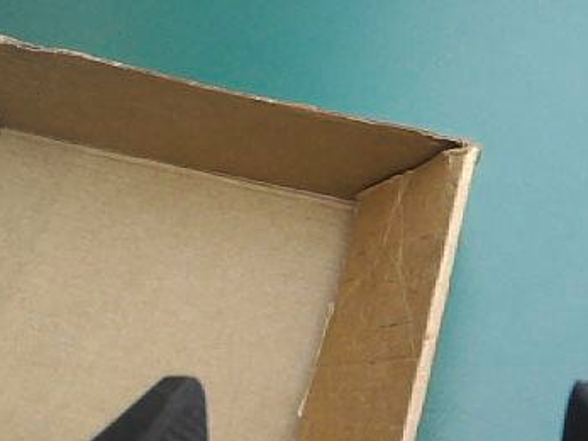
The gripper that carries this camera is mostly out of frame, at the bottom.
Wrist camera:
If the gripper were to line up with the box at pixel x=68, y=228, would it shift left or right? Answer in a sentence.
For alignment with the box at pixel x=68, y=228, the direction of travel is left.
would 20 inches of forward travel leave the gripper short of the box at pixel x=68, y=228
No.
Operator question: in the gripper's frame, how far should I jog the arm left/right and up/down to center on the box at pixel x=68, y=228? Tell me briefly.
You'd move 6.6 inches left and 3.7 inches down.
